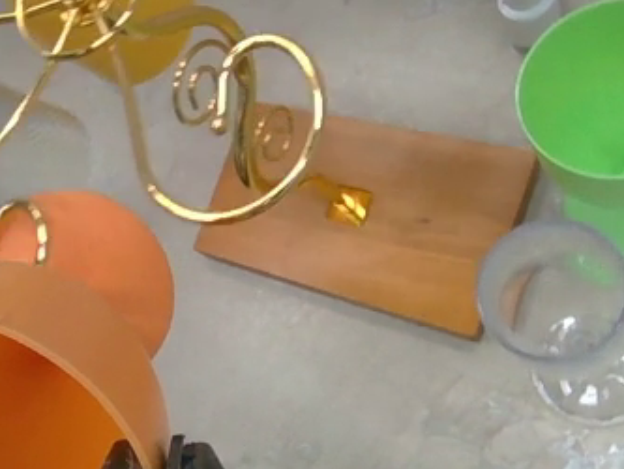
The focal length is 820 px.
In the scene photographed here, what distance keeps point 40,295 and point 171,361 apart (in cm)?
49.0

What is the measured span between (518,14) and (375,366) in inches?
9.30

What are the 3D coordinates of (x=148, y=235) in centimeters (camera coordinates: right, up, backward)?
(-5.6, 0.0, -27.5)

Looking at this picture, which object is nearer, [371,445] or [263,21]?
[371,445]

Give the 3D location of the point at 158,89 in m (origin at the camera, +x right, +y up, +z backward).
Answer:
(-0.131, 0.122, -0.680)

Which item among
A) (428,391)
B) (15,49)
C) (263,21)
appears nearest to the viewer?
(428,391)

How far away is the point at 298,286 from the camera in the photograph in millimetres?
571

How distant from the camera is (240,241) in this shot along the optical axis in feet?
1.934

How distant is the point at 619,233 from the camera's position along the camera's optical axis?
20.04 inches

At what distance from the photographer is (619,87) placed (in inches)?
16.82

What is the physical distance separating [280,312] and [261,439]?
9.1 cm

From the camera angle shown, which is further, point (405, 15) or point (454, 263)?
point (405, 15)

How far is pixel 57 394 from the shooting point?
0.175 m

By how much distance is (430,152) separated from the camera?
55.5cm

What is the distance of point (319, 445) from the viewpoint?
54.6 centimetres

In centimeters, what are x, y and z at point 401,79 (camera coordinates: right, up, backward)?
(6.0, 10.9, -59.9)

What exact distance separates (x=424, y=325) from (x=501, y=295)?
211 mm

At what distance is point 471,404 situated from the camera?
1.707ft

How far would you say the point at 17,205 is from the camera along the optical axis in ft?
0.869

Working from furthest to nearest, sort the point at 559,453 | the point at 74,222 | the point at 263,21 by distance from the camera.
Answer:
the point at 263,21 → the point at 559,453 → the point at 74,222

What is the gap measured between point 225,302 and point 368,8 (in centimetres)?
24.2

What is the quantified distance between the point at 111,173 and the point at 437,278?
11.61 inches

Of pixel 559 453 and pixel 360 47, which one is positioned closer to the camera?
pixel 559 453
